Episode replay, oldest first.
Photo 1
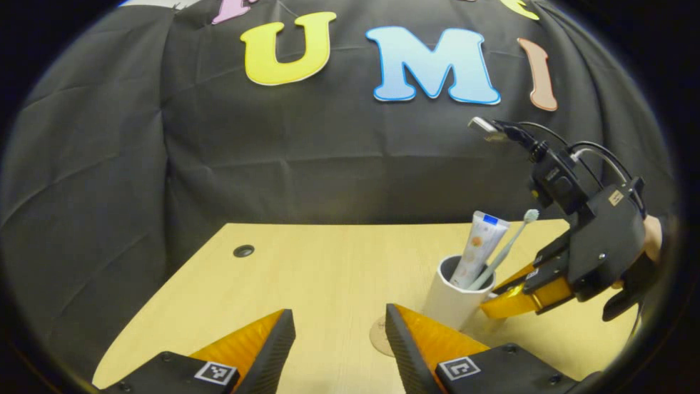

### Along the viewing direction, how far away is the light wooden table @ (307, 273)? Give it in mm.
432

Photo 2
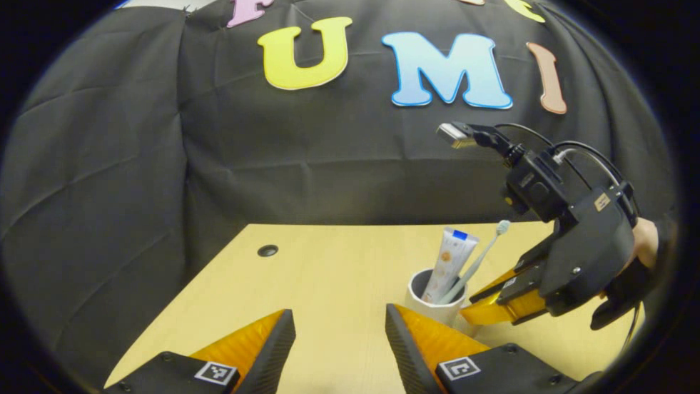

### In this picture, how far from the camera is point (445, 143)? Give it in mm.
640

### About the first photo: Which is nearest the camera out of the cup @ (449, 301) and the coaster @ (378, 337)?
cup

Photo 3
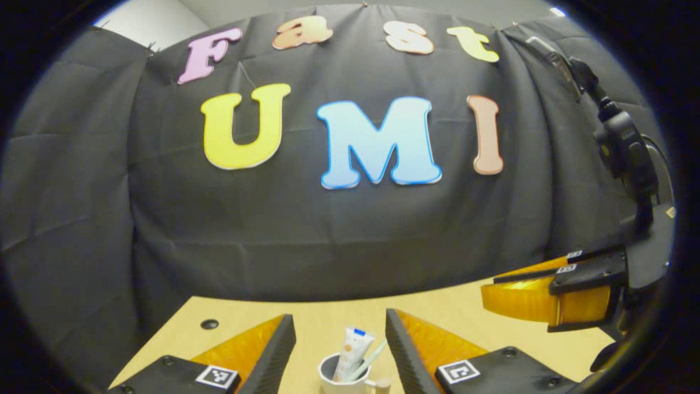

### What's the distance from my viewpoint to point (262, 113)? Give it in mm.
680

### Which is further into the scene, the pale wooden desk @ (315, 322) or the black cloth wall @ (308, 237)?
black cloth wall

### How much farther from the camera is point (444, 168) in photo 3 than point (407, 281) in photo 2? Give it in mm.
300

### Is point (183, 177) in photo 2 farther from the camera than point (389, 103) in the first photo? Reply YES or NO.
YES.

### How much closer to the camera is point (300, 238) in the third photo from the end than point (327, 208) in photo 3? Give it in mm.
146

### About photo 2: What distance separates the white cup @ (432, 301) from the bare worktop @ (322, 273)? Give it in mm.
255

